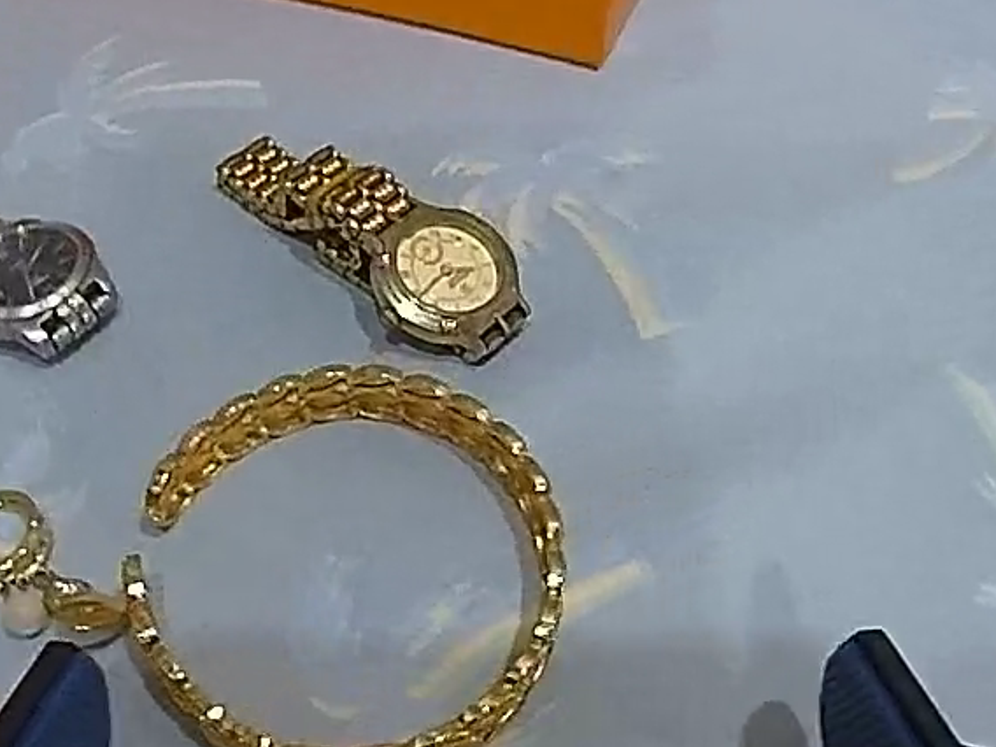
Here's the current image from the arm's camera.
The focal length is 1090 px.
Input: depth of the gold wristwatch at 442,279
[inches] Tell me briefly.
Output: From where the picture was taken, the gold wristwatch at 442,279 is about 6.4 in away.
